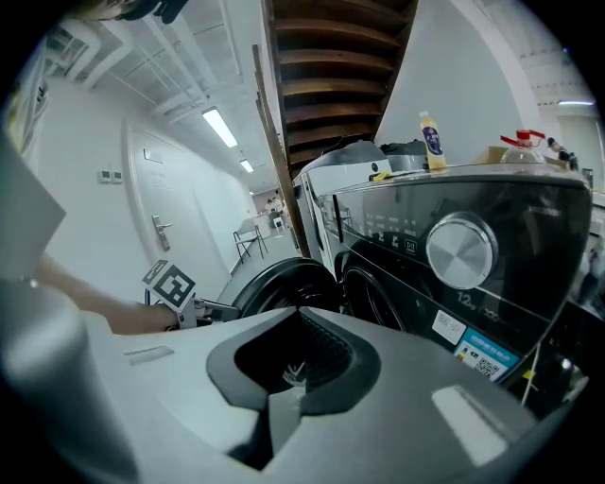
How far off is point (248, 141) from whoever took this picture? 266 centimeters
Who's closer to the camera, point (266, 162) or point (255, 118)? point (255, 118)
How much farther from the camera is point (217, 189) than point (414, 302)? 243 centimeters
